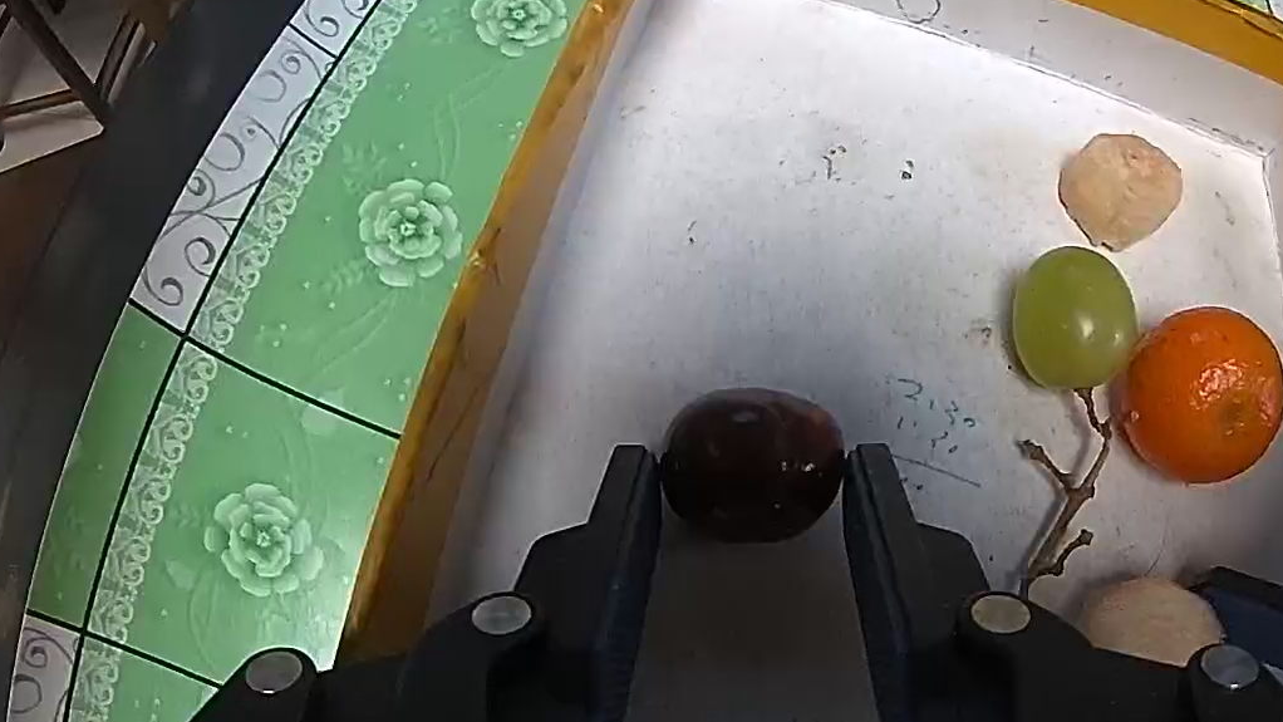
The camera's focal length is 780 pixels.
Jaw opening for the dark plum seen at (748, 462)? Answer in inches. 1
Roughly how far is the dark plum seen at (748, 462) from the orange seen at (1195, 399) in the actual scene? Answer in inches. 3
